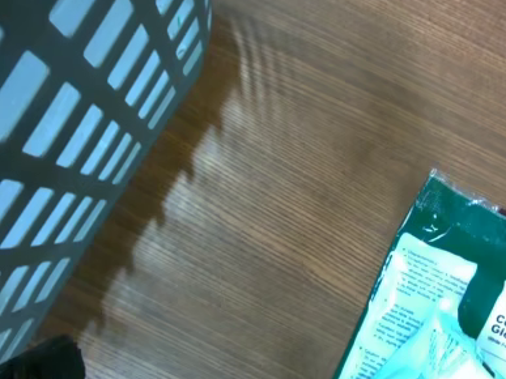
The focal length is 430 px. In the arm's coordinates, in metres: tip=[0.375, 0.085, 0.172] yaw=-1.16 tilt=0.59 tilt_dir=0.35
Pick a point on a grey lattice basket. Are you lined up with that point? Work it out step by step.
Grey lattice basket: pixel (43, 62)
Going straight down, the gripper lands at: (292, 299)
Error right in the image: about -0.075 m
Error up in the image: about 0.078 m
Image right, in the arm's axes = (cos(yaw), sin(yaw)) = (cos(-1.16), sin(-1.16)) = (0.399, -0.917)
Image up, in the arm's axes = (-sin(yaw), cos(yaw)) = (0.917, 0.399)
Move = error right * image right + error up * image up = -0.075 * (0.399, -0.917) + 0.078 * (0.917, 0.399) = (0.042, 0.100) m
Target = tip + move = (0.375, 0.085) + (0.042, 0.100) = (0.417, 0.185) m
Distance to move = sqrt(0.042^2 + 0.100^2) = 0.108 m
Lined up (within 0.02 m)? 0.108 >= 0.02, so no
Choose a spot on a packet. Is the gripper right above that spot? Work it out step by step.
Packet: pixel (473, 262)
Going straight down, the gripper lands at: (292, 299)
Error right in the image: about 0.115 m
Error up in the image: about 0.024 m
Image right, in the arm's axes = (cos(yaw), sin(yaw)) = (cos(-1.16), sin(-1.16)) = (0.399, -0.917)
Image up, in the arm's axes = (-sin(yaw), cos(yaw)) = (0.917, 0.399)
Move = error right * image right + error up * image up = 0.115 * (0.399, -0.917) + 0.024 * (0.917, 0.399) = (0.068, -0.096) m
Target = tip + move = (0.375, 0.085) + (0.068, -0.096) = (0.443, -0.011) m
Distance to move = sqrt(0.068^2 + (-0.096)^2) = 0.118 m
Lined up (within 0.02 m)? 0.118 >= 0.02, so no
